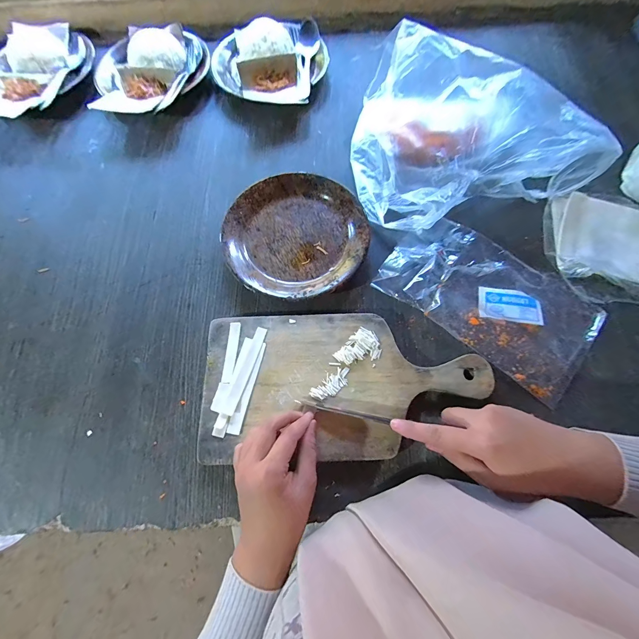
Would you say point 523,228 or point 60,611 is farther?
point 60,611

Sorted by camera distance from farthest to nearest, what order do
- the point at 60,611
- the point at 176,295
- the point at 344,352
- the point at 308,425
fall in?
the point at 60,611 > the point at 176,295 > the point at 344,352 > the point at 308,425

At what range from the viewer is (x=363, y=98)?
0.48 metres

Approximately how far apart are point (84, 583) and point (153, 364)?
4.333 feet

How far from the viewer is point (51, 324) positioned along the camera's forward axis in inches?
15.06

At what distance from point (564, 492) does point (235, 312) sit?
367 millimetres

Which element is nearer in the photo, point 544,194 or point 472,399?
point 472,399

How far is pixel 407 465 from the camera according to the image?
0.32 meters

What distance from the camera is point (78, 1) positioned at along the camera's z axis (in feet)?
1.78

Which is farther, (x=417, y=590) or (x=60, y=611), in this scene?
(x=60, y=611)

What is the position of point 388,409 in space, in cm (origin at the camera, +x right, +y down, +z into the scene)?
(7.3, 9.6, 32.2)

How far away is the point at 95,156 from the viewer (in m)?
0.48

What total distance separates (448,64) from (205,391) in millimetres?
491

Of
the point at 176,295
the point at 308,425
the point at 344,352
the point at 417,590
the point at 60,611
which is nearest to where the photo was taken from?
the point at 417,590

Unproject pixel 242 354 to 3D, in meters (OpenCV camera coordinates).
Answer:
(-0.088, 0.040, 0.347)

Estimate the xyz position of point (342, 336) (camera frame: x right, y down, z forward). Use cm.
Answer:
(2.6, 2.0, 35.2)

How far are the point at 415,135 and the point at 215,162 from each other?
0.29 m

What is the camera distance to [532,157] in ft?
1.19

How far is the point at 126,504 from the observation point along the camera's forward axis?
0.32 m

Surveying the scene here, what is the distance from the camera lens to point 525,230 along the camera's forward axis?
41.0cm

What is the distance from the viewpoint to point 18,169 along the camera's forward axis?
0.48m

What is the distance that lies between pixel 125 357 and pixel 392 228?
371mm

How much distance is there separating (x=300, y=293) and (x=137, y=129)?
408 millimetres
